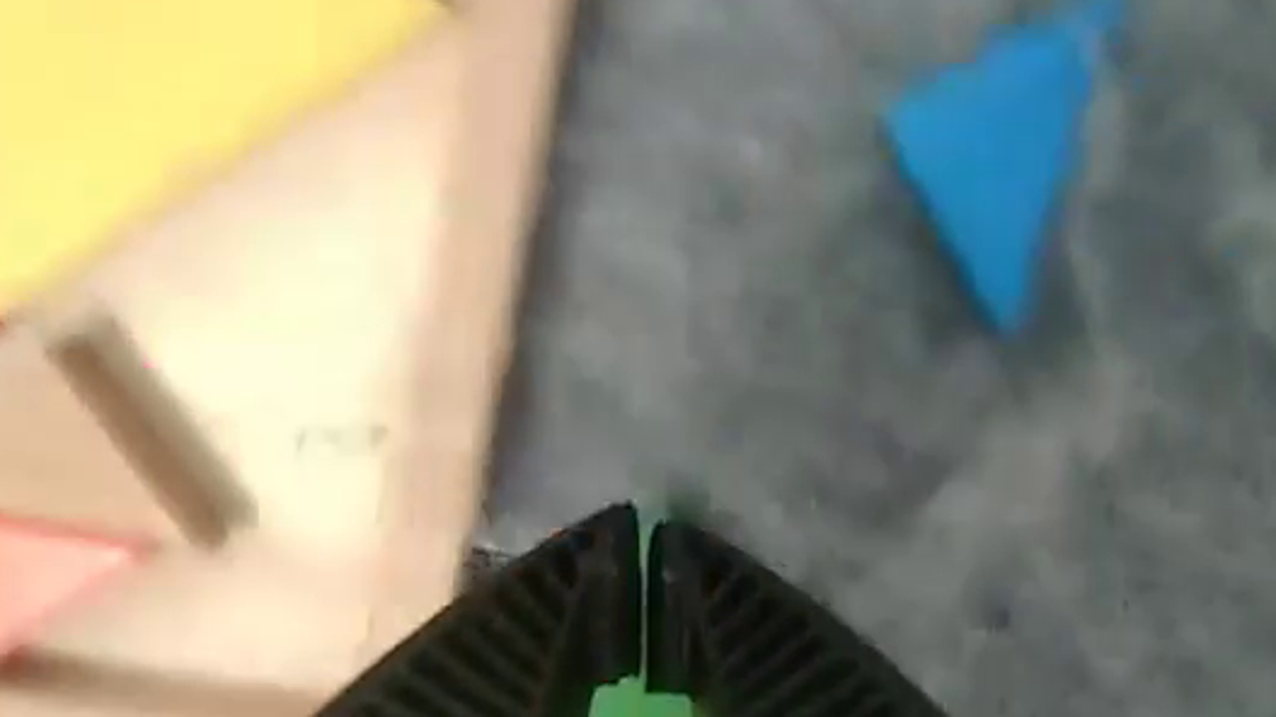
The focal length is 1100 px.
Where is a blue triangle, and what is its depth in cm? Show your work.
Location: (986, 132)
Edges: (892, 107), (1074, 165)
Size in the image = √((1074 - 892)² + (165 - 107)²) = 191 px
Actual size ≈ 2.5 cm
Distance from the camera = focal length × actual size / size in the image = 1100 × 2.5 / 191 = 14.4 cm
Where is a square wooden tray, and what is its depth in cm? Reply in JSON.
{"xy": [299, 337], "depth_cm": 15.0}
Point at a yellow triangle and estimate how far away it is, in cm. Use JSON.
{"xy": [110, 64], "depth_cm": 14.1}
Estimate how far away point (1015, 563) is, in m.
0.162
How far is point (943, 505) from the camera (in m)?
0.160
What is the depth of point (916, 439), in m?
0.158
